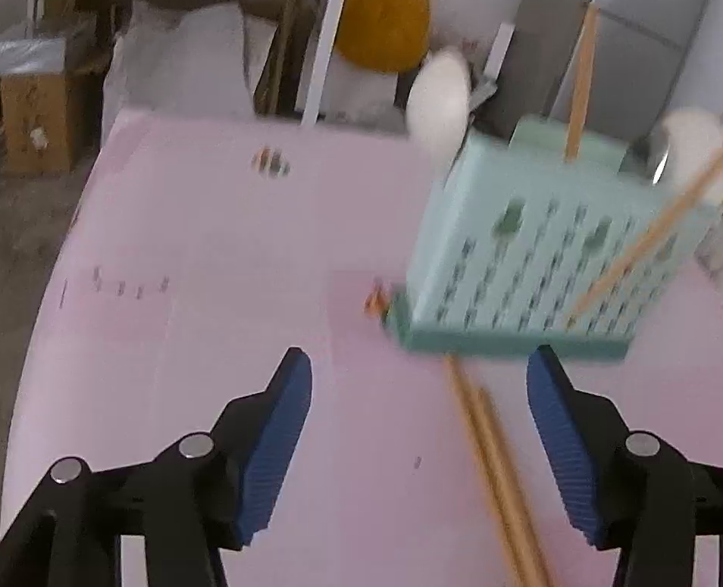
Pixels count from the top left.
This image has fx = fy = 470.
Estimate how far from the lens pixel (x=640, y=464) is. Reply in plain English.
Estimated at 0.065 metres.

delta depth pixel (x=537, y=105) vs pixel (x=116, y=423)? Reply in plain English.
Roughly 1.542 metres farther from the camera.

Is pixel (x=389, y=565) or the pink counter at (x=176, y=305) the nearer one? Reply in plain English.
Pretty sure it's pixel (x=389, y=565).

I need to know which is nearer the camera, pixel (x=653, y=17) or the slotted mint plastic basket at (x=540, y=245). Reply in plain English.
The slotted mint plastic basket at (x=540, y=245) sits closer.

